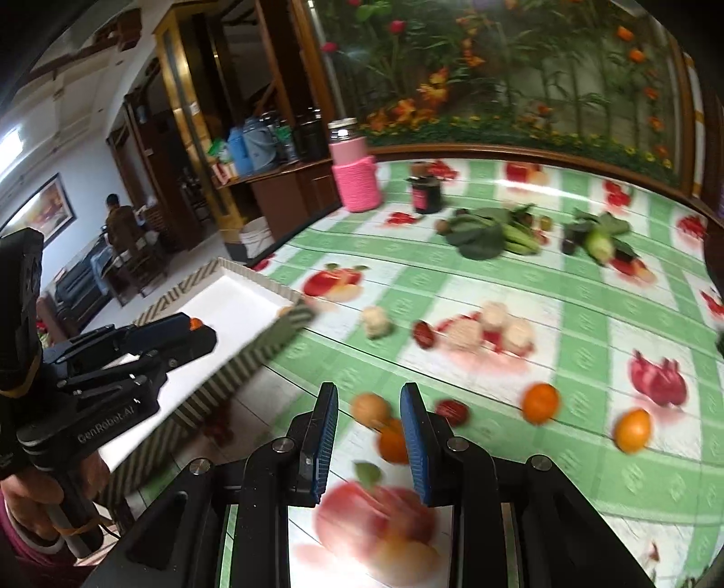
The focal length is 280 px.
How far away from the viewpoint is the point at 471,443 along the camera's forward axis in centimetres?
7.6

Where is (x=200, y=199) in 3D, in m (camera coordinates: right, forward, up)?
(-2.533, 3.480, 1.902)

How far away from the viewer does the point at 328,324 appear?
0.30m

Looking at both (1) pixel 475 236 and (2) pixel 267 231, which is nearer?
(1) pixel 475 236

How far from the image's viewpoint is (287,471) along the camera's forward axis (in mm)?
70

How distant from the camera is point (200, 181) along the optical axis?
1860 millimetres

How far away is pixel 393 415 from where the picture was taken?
0.20m

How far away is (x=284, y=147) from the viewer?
4.577ft

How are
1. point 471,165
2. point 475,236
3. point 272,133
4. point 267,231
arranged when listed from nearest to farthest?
1. point 475,236
2. point 471,165
3. point 272,133
4. point 267,231

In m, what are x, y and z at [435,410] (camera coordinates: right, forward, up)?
(0.051, 0.187, -0.063)

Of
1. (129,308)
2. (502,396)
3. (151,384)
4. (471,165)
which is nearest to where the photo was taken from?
(151,384)

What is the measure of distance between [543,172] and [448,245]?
0.946ft

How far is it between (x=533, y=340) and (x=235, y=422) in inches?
11.12

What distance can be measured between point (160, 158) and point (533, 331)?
13.603 ft

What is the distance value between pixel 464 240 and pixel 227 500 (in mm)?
368

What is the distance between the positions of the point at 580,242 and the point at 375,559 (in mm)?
427

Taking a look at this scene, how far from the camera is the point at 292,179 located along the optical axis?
1351 mm

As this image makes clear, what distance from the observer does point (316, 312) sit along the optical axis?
0.32 meters

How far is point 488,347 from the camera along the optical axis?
0.755ft

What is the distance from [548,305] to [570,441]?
14.9 cm

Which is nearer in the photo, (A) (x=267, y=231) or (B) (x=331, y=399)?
(B) (x=331, y=399)

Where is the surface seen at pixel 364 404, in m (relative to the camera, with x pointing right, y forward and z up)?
(0.001, 0.193, -0.059)

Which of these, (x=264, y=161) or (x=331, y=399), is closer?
(x=331, y=399)
